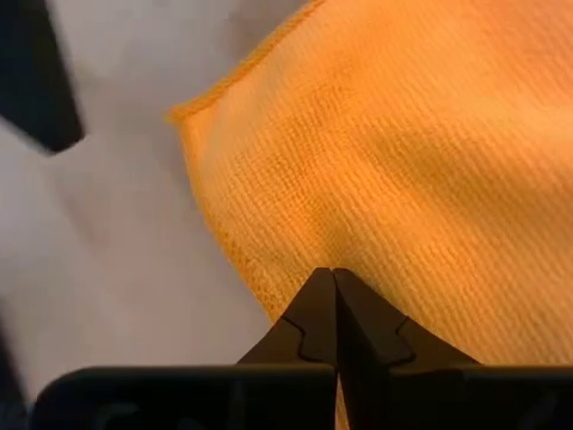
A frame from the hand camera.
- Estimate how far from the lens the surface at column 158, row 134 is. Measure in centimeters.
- 13.6 cm
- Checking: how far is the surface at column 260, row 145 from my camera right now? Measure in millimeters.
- 115 mm
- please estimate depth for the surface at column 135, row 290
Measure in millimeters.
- 128 mm
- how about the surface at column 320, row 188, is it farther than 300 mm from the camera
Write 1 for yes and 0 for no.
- 0
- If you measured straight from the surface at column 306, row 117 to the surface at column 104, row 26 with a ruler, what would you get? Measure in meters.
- 0.103 m
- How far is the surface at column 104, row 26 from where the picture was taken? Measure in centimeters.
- 15.8 cm
